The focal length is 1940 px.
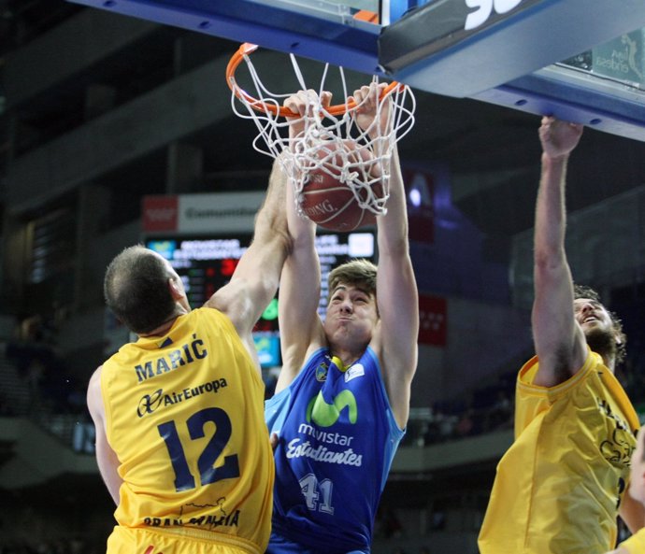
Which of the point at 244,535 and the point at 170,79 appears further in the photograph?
the point at 170,79

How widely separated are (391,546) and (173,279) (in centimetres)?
2328

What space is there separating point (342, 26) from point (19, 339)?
31557 millimetres

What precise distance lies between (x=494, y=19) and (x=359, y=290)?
2580 mm

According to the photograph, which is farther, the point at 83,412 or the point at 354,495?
the point at 83,412

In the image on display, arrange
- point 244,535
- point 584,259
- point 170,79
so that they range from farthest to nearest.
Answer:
point 170,79, point 584,259, point 244,535

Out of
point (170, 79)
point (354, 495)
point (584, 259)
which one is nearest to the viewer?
point (354, 495)

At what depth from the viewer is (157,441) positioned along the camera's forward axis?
5.79 metres

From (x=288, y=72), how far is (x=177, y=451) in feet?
64.2

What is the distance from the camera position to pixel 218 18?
5.29m

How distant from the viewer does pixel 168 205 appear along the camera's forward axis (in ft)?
74.2

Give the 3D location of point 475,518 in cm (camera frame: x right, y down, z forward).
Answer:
(219, 346, 2785)

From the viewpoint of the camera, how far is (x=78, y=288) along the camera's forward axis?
36.2 m

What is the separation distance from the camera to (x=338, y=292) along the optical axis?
7.54m

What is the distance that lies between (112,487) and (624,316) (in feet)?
68.8

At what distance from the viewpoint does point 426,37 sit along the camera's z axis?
5.44 metres

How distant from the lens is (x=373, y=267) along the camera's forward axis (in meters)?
7.77

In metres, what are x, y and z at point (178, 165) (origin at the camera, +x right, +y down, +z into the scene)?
(-2.41, -1.85, 32.34)

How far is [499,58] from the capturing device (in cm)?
533

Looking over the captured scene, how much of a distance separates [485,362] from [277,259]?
2541 cm

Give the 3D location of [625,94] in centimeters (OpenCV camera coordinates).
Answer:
(97, -58, 622)

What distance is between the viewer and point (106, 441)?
20.8 feet

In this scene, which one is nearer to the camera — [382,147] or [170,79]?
[382,147]
